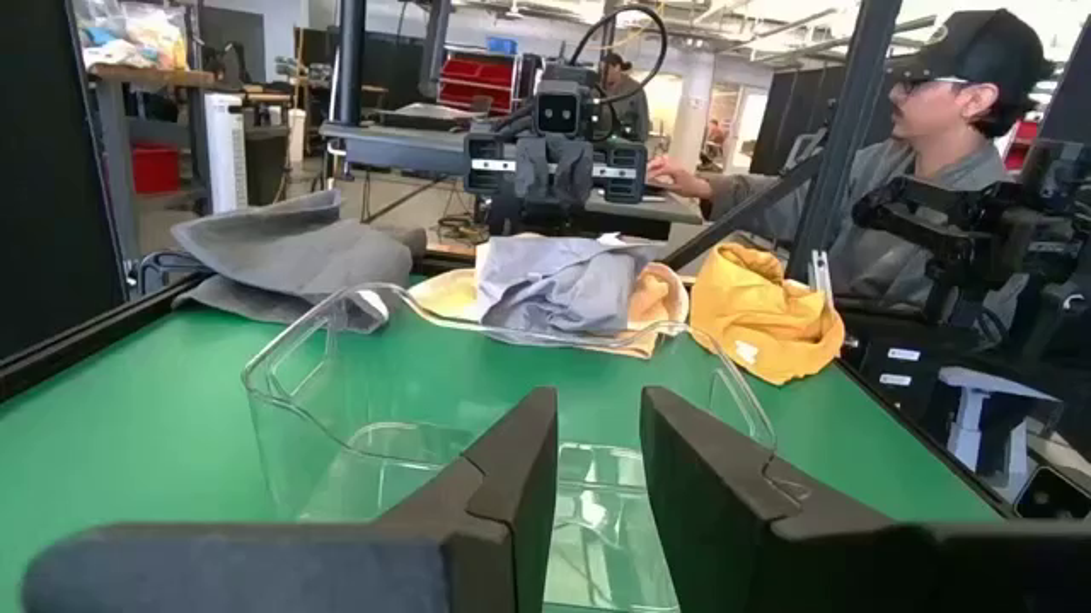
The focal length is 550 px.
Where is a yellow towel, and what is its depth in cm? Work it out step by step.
Location: (771, 322)
Endpoints: (703, 268), (826, 365)
Apparent span = sqrt((826 - 703)**2 + (365 - 268)**2) = 157 px
Actual span ~ 18.4 cm
Distance = focal length * actual span / apparent span = 550 * 18.4 / 157 = 64.5 cm
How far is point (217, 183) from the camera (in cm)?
280.8
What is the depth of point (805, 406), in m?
0.536
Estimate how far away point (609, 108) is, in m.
0.554
